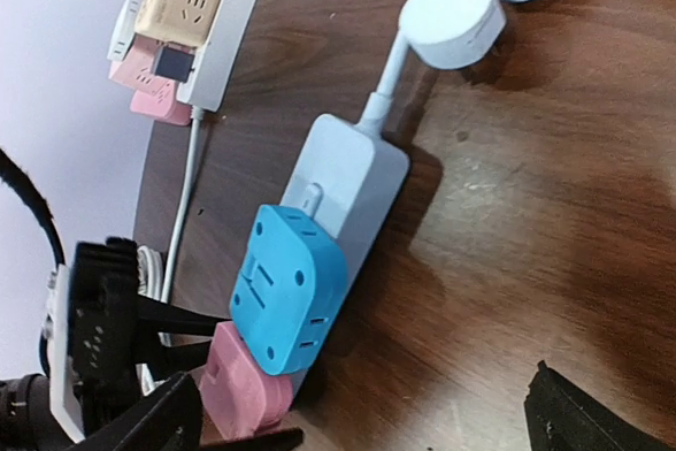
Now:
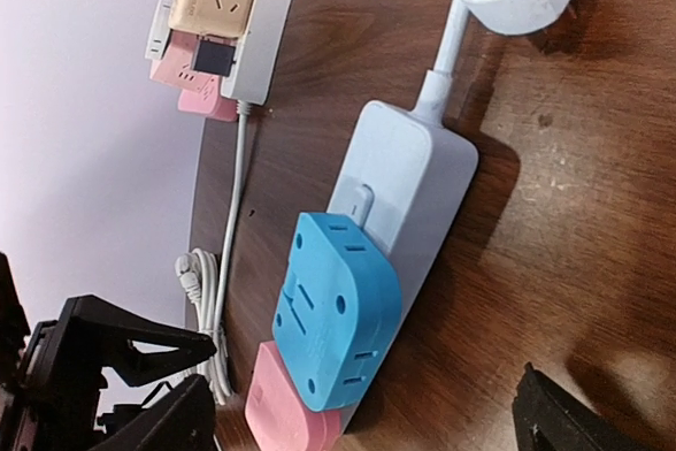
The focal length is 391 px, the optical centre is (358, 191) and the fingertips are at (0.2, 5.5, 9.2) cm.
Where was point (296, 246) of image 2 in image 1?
[255, 233]
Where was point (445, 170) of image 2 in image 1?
[383, 173]
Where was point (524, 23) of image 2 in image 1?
[456, 60]
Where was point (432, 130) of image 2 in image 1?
[374, 141]
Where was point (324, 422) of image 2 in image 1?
[279, 390]
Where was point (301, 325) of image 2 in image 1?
[260, 301]
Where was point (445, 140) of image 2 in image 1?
[384, 149]
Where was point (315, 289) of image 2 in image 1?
[275, 268]
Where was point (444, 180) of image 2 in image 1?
[381, 181]
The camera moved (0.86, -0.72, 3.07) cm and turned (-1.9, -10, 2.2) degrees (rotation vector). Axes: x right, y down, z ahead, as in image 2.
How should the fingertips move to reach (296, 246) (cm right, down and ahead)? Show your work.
In image 1: (255, 233)
Lens distortion: small
With the camera's turn undone = (255, 233) rotated by (1.9, 10, -2.2) degrees = (327, 221)
Disparity in x = 327 - 296 = 31 px
Pixels from centre = 327 - 358 = -31 px
Depth = (focal length × move right - pixels from centre × move ahead) / disparity = (391 × 0.86 - (-31) × 3.07) / 31 = (336.26 - (-95.17)) / 31 = 431.43 / 31 = 13.9 cm
Right of the camera = (x - centre x) × depth / focal length = (296 - 358) × 13.9 / 391 = -2.2 cm
Down from the camera = (y - centre y) × depth / focal length = (246 - 191) × 13.9 / 391 = 2.0 cm
Offset = (right, down, depth) - fingertips = (-2.2, 2.0, 13.9) - (0.2, 5.5, 9.2) = (-2.4, -3.5, 4.7) cm
Between the fingers? no
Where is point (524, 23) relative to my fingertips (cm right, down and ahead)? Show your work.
In image 1: (456, 60)
Lens distortion: too large to triangulate
Estimated depth ≈ 8.9 cm
Right of the camera ≈ 4.3 cm
Down from the camera ≈ -4.4 cm
Offset = (right, down, depth) - fingertips = (4.3, -4.4, 8.9) - (0.2, 5.5, 9.2) = (4.1, -9.9, -0.3) cm
Between the fingers? no
